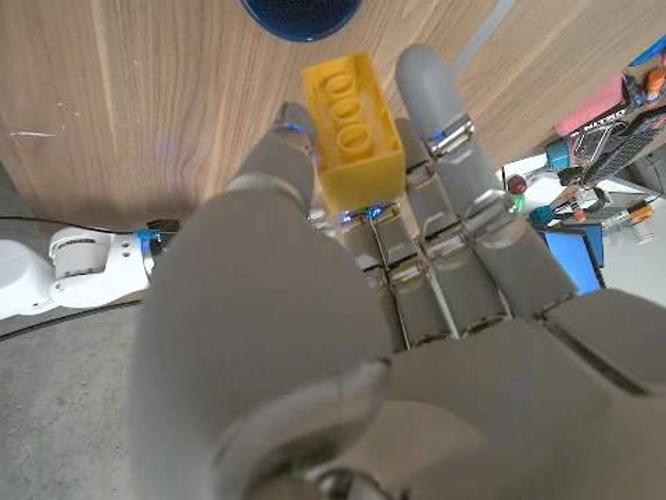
What's the distance to the spot at pixel (619, 257) from the camera position (centimetres)? Answer: 168.8
What's the front-to-back distance from the spot at pixel (178, 49) to the spot at pixel (161, 128), relative to the camera (centimetres)? Answer: 7.1
how far past the spot at pixel (346, 53) is the spot at pixel (29, 306), depth-wise
I need it in centimetres. Answer: 8.0
Is the spot at pixel (121, 445) further away from the camera than the spot at pixel (491, 136)? Answer: Yes
